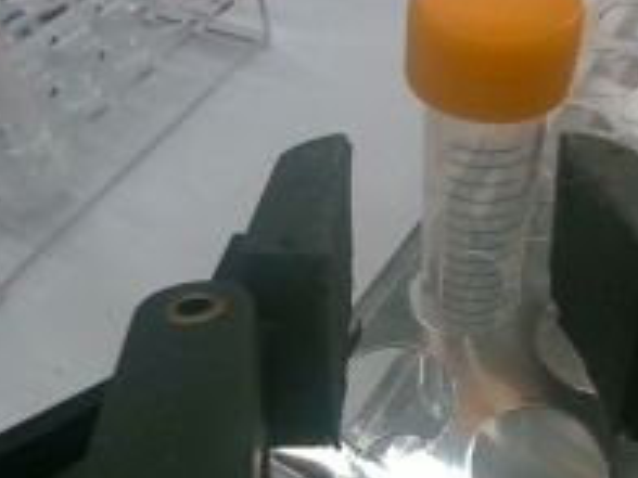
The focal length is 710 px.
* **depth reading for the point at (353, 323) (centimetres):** 11.8
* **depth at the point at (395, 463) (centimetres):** 10.1
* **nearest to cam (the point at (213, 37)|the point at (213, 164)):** point at (213, 164)
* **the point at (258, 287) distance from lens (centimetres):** 7.8
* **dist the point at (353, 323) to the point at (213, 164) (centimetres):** 15.5
